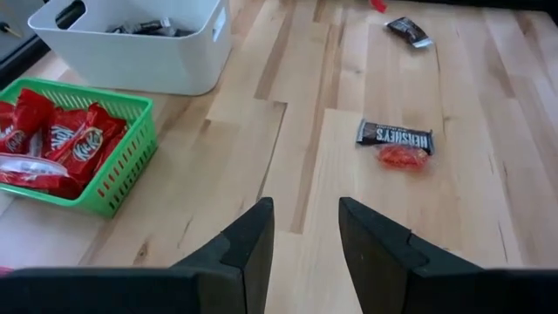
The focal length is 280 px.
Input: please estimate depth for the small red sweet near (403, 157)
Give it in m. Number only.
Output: 0.275
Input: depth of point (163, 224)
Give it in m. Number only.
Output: 0.248
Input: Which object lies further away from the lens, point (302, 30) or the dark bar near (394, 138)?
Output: point (302, 30)
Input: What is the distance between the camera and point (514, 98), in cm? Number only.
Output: 33.4
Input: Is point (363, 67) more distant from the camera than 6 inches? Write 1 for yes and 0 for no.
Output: 1
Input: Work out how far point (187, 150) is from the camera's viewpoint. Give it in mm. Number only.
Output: 295
